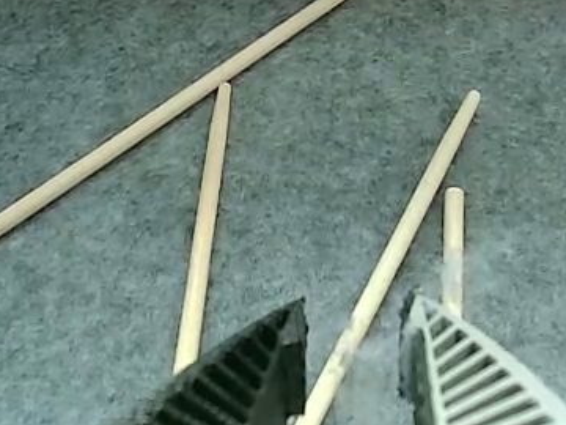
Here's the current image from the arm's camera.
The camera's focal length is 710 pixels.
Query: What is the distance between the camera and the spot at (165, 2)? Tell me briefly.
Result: The depth of the spot at (165, 2) is 243 mm.
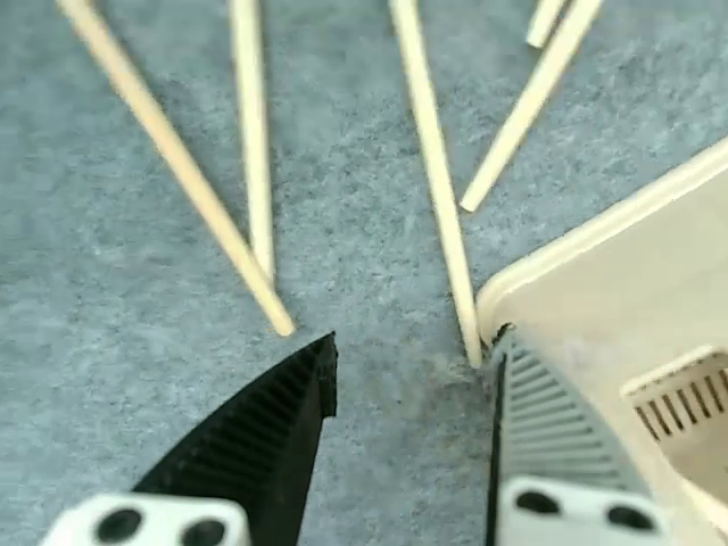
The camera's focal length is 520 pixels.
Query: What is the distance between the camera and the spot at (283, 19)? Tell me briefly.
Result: The depth of the spot at (283, 19) is 127 mm.
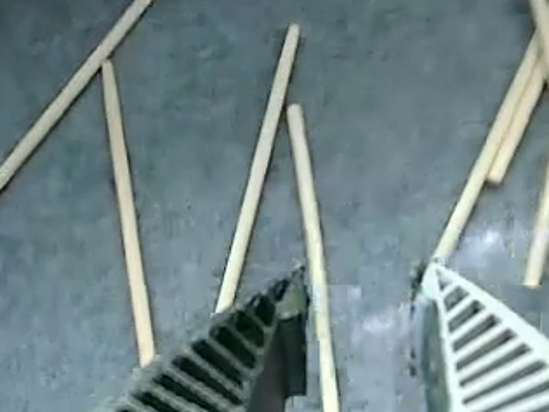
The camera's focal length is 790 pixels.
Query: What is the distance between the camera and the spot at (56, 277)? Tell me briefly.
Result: The depth of the spot at (56, 277) is 287 mm.
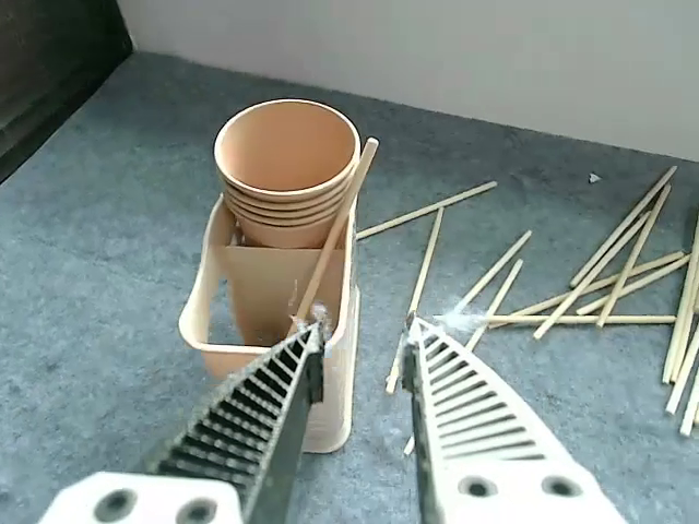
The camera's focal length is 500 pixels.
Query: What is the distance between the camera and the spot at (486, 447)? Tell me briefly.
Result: The depth of the spot at (486, 447) is 87 mm.
